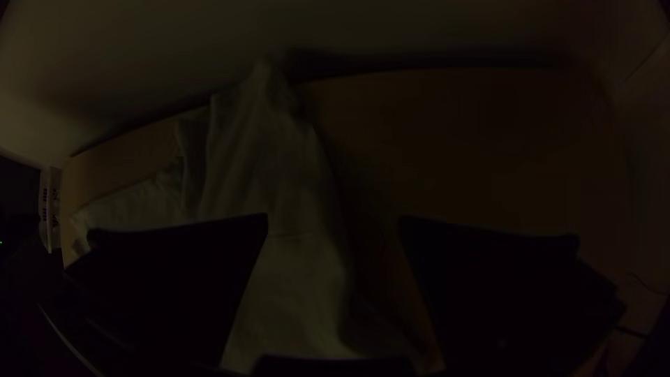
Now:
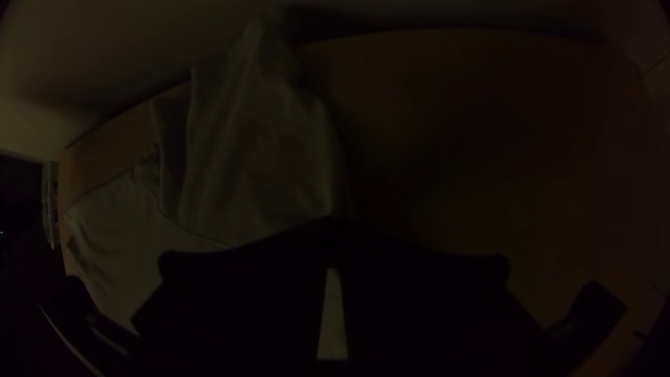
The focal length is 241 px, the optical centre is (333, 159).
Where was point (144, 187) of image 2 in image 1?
[166, 192]
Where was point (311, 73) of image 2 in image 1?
[307, 107]
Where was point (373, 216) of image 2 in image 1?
[351, 209]
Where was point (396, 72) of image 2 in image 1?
[368, 106]
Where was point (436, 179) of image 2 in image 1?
[396, 183]
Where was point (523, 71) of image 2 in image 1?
[471, 100]
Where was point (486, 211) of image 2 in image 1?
[436, 207]
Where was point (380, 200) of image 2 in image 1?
[355, 198]
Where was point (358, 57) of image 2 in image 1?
[341, 95]
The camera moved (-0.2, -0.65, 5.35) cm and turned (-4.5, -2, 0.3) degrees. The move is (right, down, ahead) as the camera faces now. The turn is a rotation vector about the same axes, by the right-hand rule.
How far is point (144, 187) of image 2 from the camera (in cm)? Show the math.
Match in image 1: (166, 192)
Lens distortion: too large to triangulate
Depth ~ 16.9 cm
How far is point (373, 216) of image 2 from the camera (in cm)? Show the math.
Match in image 1: (351, 209)
Lens distortion: small
Corrected for the turn = (351, 209) rotated by (4.5, 2, -0.3) degrees = (359, 190)
Parallax in y = 190 - 216 = -26 px
Pixels from centre = 190 - 159 = 31 px
Depth = (focal length * move down - pixels from centre * move ahead) / parallax = (241 * (-0.65) - 31 * 5.35) / (-26) = (-156.65 - 165.85) / (-26) = -322.5 / (-26) = 12.4 cm
